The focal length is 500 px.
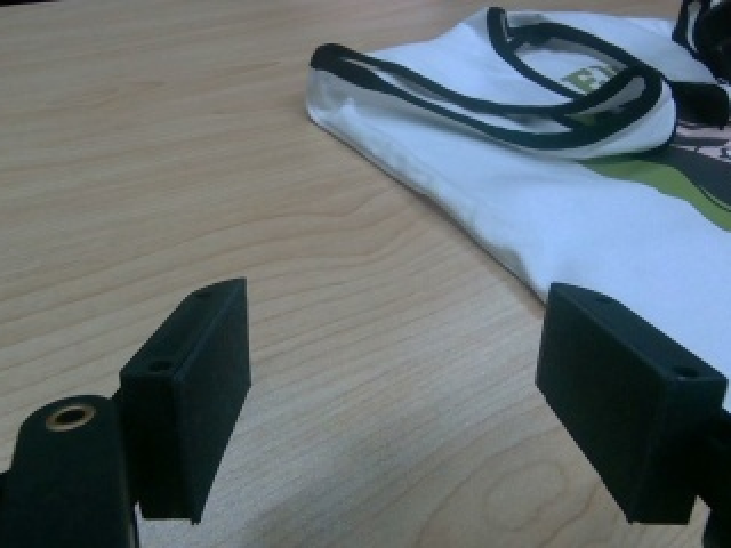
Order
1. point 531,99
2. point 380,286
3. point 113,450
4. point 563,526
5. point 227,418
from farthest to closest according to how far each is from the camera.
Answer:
point 531,99, point 380,286, point 563,526, point 227,418, point 113,450

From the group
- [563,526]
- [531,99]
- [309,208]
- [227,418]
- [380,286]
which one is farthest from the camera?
[531,99]

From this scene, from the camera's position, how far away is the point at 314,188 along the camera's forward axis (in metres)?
0.21

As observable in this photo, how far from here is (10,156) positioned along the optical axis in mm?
222

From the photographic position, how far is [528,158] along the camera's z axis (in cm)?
23.4

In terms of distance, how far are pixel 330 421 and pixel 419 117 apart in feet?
0.57

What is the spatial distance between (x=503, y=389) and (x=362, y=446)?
45mm

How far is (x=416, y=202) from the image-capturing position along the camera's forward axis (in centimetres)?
20.9

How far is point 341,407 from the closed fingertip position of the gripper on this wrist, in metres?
0.04

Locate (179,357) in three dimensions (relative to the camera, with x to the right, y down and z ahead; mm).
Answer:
(-26, 12, 69)

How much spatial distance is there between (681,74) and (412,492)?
0.31 m

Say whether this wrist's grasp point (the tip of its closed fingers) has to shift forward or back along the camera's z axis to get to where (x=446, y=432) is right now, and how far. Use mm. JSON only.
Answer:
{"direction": "forward", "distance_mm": 20}

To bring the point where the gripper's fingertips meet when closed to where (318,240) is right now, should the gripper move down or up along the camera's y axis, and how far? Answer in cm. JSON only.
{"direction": "up", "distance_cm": 2.0}

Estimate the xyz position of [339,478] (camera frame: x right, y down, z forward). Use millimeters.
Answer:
(-7, 51, 123)

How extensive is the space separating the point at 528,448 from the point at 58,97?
0.29 m

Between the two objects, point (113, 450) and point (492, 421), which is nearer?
point (113, 450)

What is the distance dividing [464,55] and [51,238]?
0.24 m

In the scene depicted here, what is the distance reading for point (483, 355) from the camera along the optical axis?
6.02 inches

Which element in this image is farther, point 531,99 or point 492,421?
point 531,99

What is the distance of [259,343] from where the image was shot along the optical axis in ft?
0.50

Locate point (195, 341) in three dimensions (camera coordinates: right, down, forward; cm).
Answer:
(-2.6, 1.0, 7.4)

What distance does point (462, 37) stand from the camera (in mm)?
317

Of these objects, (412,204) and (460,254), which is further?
(412,204)

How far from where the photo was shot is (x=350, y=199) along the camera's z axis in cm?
20.9

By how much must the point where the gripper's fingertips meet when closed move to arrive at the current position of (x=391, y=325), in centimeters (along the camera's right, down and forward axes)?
(0.3, 0.9, 4.6)

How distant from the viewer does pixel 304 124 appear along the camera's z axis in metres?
0.26
